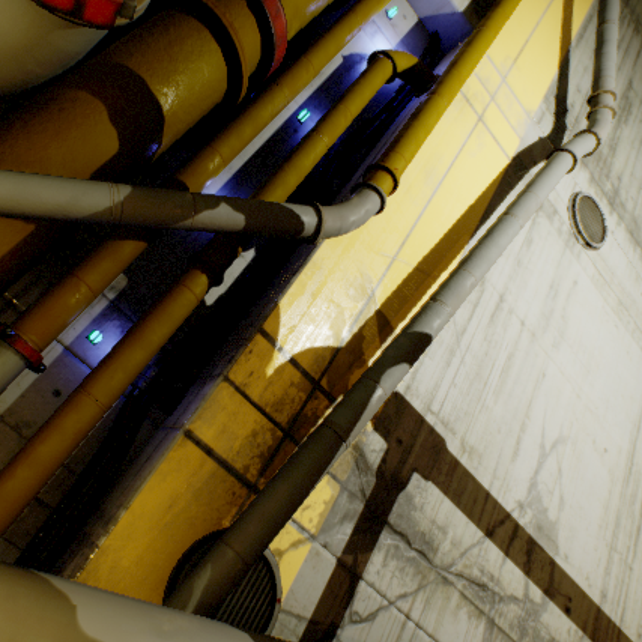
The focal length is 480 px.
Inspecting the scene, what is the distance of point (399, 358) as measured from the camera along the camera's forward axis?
12.2 ft

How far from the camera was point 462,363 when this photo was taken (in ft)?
16.2

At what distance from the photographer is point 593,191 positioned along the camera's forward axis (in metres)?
7.34

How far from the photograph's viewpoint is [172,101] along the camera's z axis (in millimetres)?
3256

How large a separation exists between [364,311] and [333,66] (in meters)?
2.86

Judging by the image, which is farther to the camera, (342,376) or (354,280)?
(354,280)

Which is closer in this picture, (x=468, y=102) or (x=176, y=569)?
(x=176, y=569)

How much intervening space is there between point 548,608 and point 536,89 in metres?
6.27

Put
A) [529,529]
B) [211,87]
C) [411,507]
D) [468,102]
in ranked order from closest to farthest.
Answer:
[211,87] < [411,507] < [529,529] < [468,102]

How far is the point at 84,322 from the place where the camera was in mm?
3251

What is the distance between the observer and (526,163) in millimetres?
6395

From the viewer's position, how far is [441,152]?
211 inches

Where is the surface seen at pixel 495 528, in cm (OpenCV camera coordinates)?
(162, 197, 480)

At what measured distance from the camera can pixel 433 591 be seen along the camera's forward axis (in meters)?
4.19

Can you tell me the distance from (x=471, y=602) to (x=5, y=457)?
401 cm

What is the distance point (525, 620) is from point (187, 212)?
4840 millimetres

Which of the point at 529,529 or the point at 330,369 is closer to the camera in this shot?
the point at 330,369

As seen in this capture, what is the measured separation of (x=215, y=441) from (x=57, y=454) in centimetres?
100

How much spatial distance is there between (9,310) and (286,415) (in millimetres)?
2060

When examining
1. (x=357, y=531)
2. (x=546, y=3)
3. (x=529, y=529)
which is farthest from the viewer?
(x=546, y=3)

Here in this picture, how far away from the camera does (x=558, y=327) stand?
6.13m

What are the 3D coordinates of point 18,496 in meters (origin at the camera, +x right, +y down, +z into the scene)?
(-1.69, 0.98, 2.50)

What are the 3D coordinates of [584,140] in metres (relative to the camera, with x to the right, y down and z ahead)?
(3.03, -2.11, 6.05)
